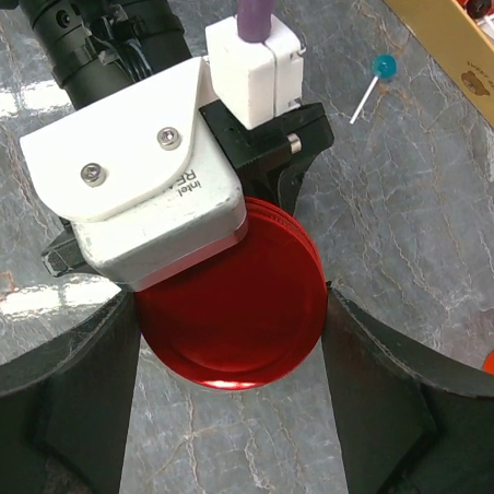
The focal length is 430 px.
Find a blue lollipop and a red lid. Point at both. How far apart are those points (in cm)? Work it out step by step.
Blue lollipop: pixel (385, 67), depth ≈ 25.8 cm
Red lid: pixel (236, 320), depth ≈ 13.4 cm
Difference in the image plane ≈ 15.8 cm
Depth difference = 25.8 - 13.4 = 12.4 cm
Distance = √(difference in the image plane² + depth difference²) = √(15.8² + 12.4²) = 20.1 cm
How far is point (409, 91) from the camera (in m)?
0.270
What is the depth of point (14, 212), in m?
0.273
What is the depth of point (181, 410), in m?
0.295
